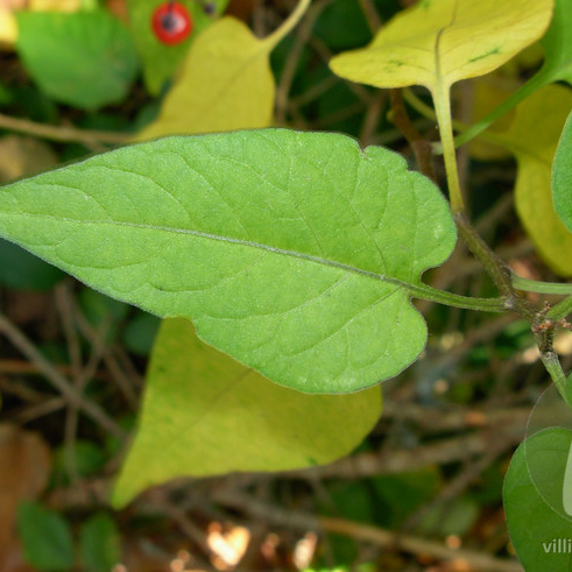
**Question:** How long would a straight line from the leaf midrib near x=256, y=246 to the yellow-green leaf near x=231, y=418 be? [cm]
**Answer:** approx. 3.9 cm

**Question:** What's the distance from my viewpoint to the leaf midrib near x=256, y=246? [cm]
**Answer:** approx. 12.1 cm

